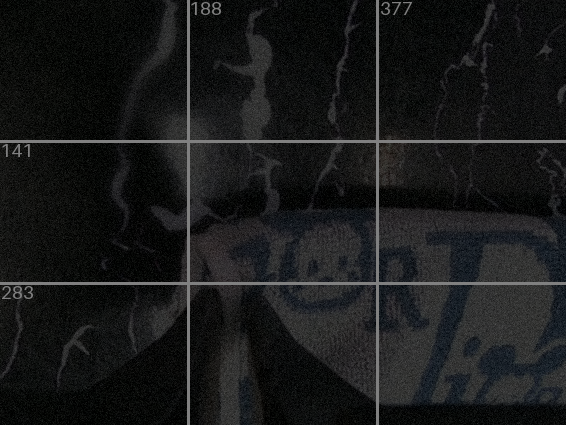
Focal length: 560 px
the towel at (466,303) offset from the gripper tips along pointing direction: 0.7cm
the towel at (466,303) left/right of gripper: right
